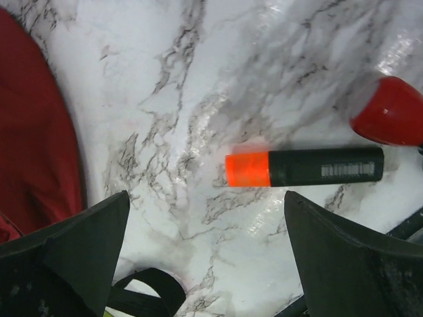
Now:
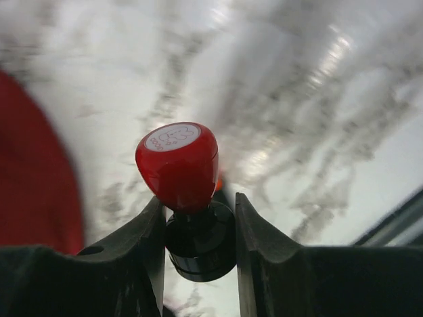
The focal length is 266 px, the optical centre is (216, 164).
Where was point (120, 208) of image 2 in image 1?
[137, 164]
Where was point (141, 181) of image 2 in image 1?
[158, 133]
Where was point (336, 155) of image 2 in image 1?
hidden
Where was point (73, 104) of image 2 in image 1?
[95, 45]
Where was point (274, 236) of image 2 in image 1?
on the gripper
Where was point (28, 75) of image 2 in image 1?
[56, 15]
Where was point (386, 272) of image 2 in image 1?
on the gripper
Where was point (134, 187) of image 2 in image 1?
[151, 139]
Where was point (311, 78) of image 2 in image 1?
out of view
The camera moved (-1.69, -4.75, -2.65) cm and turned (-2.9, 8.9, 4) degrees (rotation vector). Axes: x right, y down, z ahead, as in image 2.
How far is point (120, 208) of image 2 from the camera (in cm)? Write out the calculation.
Same point in image 1: (137, 164)
Lens distortion: small
Corrected for the turn = (137, 164) rotated by (2.9, -8.9, -4) degrees = (89, 157)
Parallax in y = 157 − 208 = -51 px
Pixels from centre = 157 − 164 = -7 px
Depth = (focal length × move down − pixels from centre × move ahead) ÷ parallax = (266 × (-4.75) − (-7) × (-2.65)) ÷ (-51) = (-1263.5 − 18.55) ÷ (-51) = -1282.05 ÷ (-51) = 25.1 cm
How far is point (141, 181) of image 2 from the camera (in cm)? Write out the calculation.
Same point in image 1: (158, 133)
Lens distortion: small
Corrected for the turn = (158, 133) rotated by (2.9, -8.9, -4) degrees = (110, 123)
Parallax in y = 123 − 181 = -58 px
Pixels from centre = 123 − 164 = -41 px
Depth = (focal length × move down − pixels from centre × move ahead) ÷ parallax = (266 × (-4.75) − (-41) × (-2.65)) ÷ (-58) = (-1263.5 − 108.65) ÷ (-58) = -1372.15 ÷ (-58) = 23.7 cm
